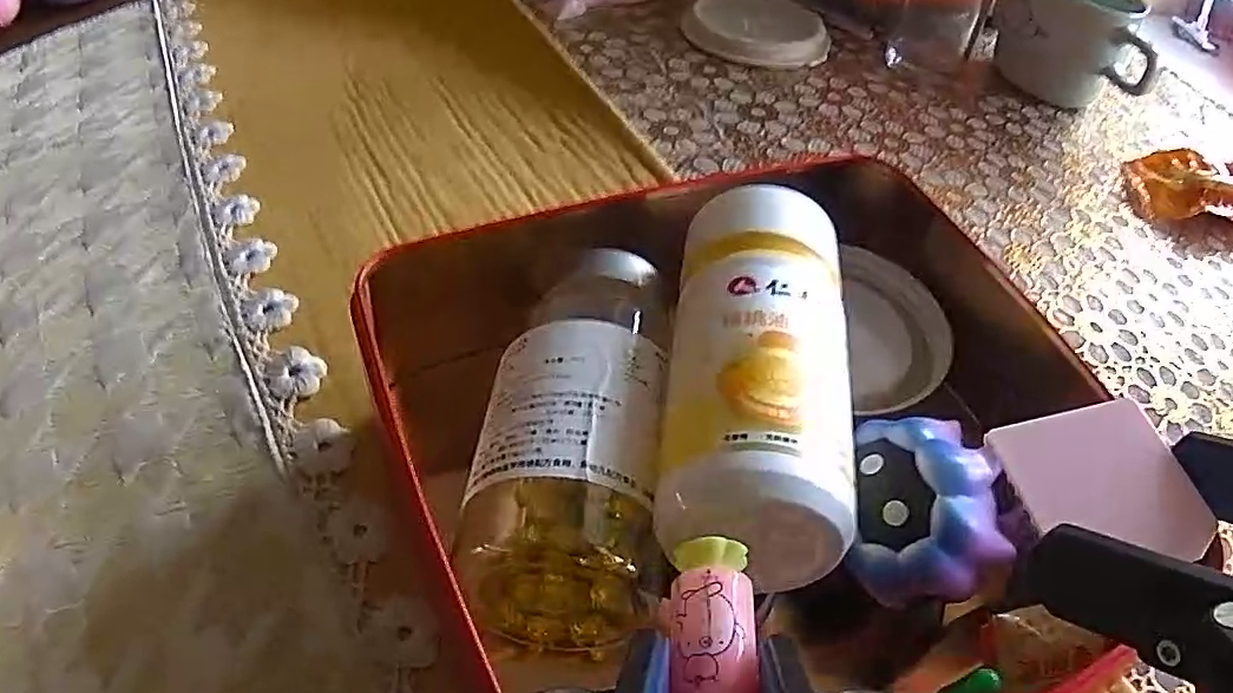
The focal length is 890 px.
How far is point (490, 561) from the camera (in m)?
0.20
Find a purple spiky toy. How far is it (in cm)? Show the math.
Pixel: (927, 494)
Edge pixels: (922, 416), (932, 599)
Apparent size = √((932 − 922)² + (599 − 416)²) = 183 px
True size ≈ 4.7 cm
Distance from the camera = focal length × true size / apparent size = 890 × 4.7 / 183 = 22.9 cm
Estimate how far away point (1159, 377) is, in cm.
33.7
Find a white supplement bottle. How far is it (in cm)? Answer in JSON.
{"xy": [756, 425], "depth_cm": 19.0}
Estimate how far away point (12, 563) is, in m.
0.22
